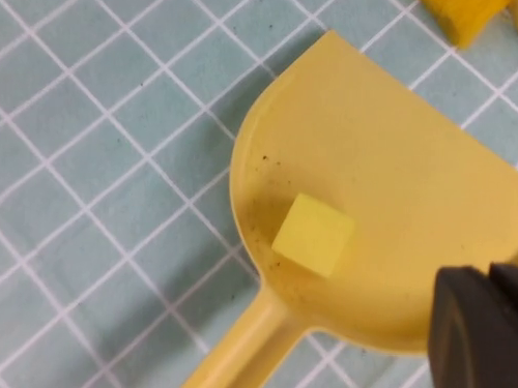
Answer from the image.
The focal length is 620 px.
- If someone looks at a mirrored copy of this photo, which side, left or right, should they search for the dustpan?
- left
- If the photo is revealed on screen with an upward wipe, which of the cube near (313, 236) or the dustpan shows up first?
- the cube
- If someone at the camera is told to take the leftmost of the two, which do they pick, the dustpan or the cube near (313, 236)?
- the cube
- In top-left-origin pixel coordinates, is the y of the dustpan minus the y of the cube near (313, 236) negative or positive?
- negative
